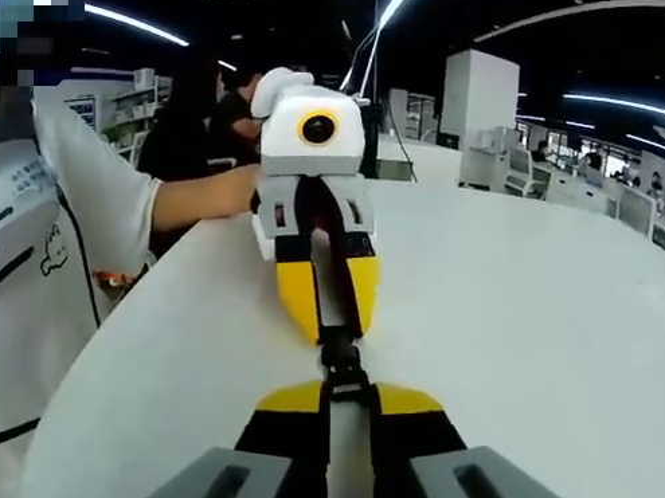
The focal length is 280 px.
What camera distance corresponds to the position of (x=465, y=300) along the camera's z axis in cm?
23.9

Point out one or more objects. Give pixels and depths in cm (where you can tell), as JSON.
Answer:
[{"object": "buckle", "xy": [343, 373], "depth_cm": 13.9}, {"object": "sleeve", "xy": [104, 210]}]

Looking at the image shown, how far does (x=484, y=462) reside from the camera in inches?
2.04

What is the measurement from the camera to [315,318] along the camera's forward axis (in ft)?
0.576

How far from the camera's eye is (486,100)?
12.366 ft

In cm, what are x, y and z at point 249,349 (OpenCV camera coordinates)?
(-5.4, 6.4, 16.8)

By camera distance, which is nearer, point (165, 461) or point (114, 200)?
point (165, 461)

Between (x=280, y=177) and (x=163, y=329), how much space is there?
149 mm

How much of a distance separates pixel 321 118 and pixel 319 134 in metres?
0.012

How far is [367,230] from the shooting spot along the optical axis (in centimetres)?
21.3

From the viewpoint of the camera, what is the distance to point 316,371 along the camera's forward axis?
15.8 centimetres

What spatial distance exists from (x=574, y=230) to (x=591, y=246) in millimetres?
77

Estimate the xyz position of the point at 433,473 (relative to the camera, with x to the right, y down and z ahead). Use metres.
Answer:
(0.025, 0.058, 0.053)

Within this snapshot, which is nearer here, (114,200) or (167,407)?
(167,407)

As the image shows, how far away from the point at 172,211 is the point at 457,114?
5059mm

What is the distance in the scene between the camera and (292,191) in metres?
0.219

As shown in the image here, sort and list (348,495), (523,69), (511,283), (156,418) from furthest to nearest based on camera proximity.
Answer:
1. (523,69)
2. (511,283)
3. (156,418)
4. (348,495)

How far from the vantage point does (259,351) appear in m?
0.168
